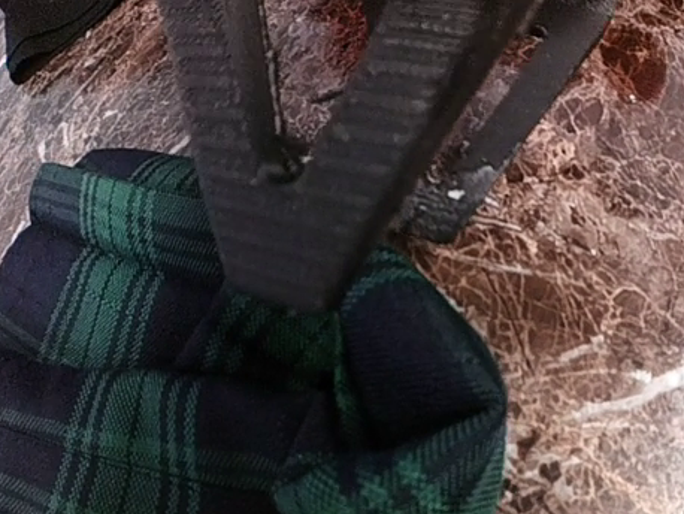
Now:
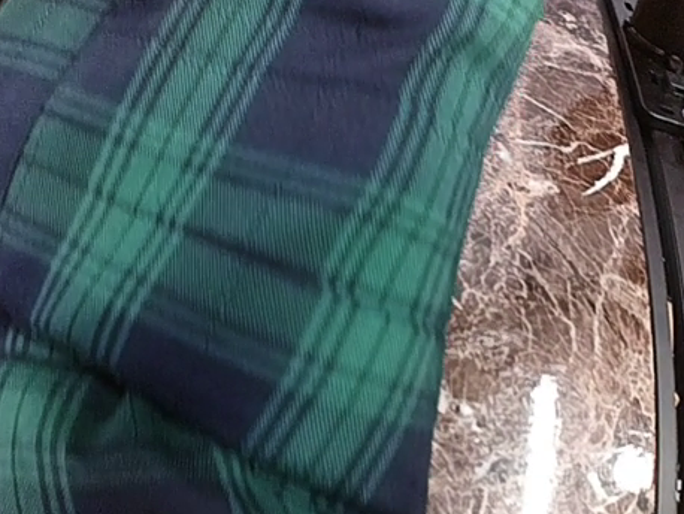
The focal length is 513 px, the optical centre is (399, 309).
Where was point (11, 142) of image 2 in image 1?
moved
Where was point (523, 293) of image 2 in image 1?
out of view
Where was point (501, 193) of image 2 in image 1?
out of view
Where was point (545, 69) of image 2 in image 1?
out of view
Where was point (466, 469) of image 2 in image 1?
out of view
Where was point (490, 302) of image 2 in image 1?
out of view
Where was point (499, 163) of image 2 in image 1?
out of view
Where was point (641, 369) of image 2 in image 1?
out of view
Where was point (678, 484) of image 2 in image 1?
out of view
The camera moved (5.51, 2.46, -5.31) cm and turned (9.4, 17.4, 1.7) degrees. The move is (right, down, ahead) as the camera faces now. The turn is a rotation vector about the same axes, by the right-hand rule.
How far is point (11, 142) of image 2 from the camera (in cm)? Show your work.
Same point in image 1: it moved, so can't triangulate
Depth by eye ≈ 12.0 cm
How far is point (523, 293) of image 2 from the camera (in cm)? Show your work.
Same point in image 1: out of view, so can't triangulate
Depth by eye ≈ 20.9 cm
